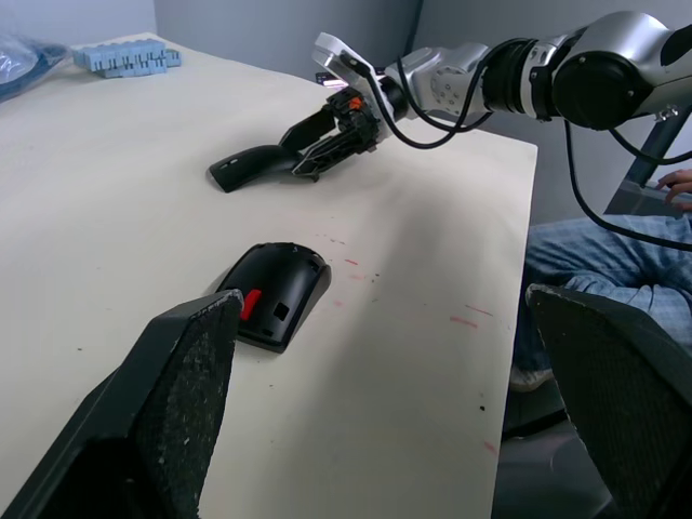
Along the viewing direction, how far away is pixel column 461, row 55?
397 millimetres
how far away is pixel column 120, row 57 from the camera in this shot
595 millimetres
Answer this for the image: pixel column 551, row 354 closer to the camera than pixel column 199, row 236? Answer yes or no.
yes
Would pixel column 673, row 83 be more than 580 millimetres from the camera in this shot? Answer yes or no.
no
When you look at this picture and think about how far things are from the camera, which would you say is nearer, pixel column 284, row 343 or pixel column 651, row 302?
pixel column 284, row 343
